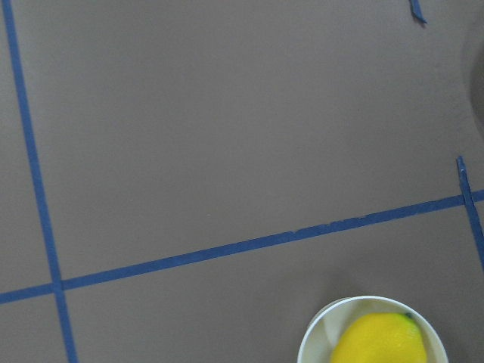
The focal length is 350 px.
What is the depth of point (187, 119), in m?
0.347
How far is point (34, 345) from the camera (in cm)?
33.8
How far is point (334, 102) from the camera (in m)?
0.342
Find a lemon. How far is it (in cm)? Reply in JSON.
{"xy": [380, 336], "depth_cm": 29.9}
